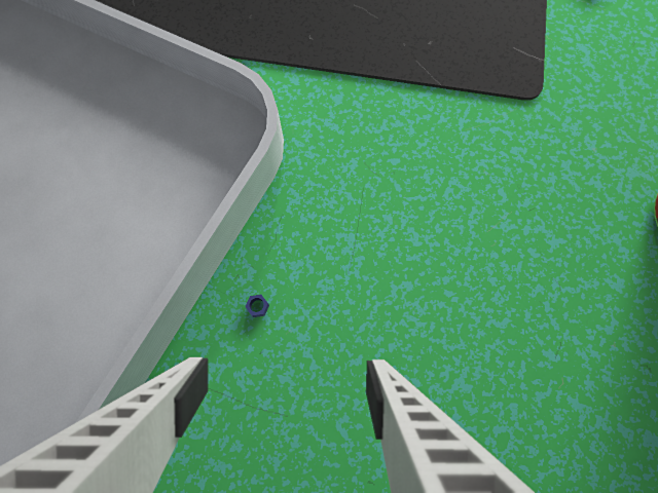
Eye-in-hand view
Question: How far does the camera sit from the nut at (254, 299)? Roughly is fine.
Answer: Around 21 cm.

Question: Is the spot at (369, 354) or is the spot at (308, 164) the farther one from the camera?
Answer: the spot at (308, 164)

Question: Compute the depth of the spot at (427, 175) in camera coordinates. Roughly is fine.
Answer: Estimated at 24 cm.

